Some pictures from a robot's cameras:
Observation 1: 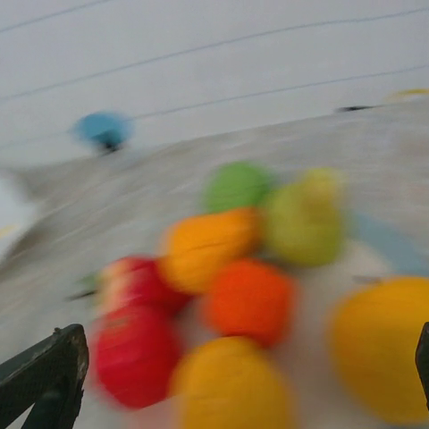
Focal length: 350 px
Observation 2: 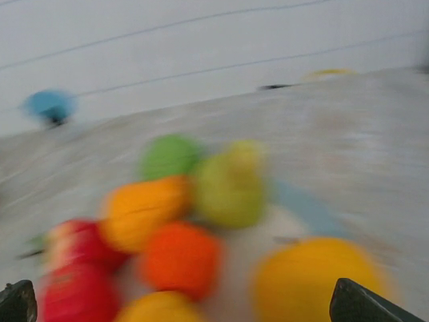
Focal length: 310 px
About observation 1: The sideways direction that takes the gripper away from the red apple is right.
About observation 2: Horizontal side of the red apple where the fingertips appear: right
